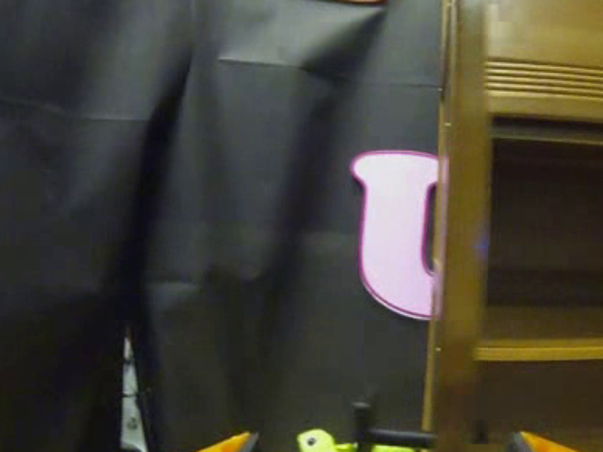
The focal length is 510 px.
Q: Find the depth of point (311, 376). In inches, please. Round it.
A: ~32 inches
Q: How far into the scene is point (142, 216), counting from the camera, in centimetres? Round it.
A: ~67 centimetres
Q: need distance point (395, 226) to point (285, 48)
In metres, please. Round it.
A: ~0.39 metres
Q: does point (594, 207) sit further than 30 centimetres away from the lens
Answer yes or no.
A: yes
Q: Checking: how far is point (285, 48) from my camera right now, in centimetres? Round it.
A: ~79 centimetres
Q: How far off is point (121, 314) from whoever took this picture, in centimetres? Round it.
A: ~65 centimetres
